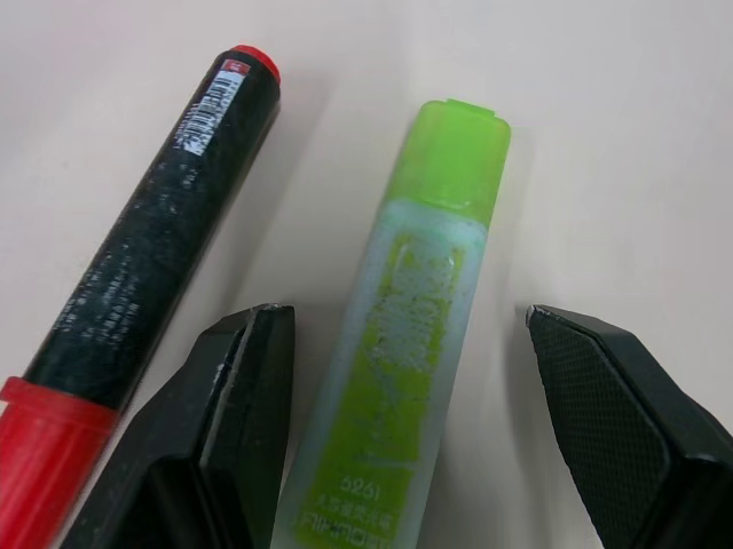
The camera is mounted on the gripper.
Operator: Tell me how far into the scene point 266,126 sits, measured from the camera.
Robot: About 123 mm.
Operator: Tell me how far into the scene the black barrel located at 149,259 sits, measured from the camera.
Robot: About 92 mm.
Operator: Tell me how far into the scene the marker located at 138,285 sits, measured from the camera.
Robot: About 90 mm.
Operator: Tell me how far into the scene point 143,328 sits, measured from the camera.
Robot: About 90 mm.
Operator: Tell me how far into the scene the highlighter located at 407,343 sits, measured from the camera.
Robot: About 89 mm.
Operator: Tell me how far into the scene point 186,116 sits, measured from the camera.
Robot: About 104 mm.
